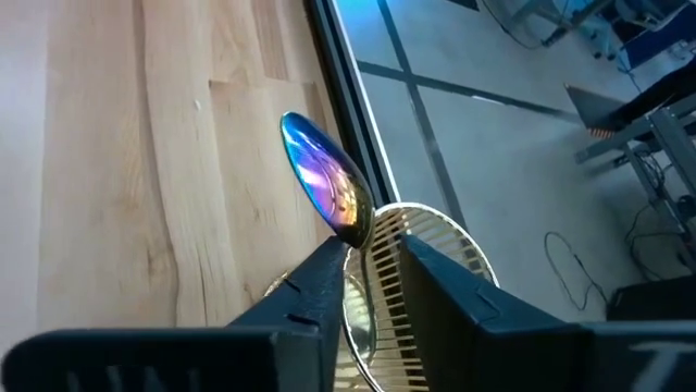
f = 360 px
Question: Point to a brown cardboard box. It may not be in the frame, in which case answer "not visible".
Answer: not visible

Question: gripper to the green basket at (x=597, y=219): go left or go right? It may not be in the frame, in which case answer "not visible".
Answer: not visible

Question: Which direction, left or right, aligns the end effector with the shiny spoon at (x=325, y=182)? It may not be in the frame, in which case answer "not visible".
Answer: left

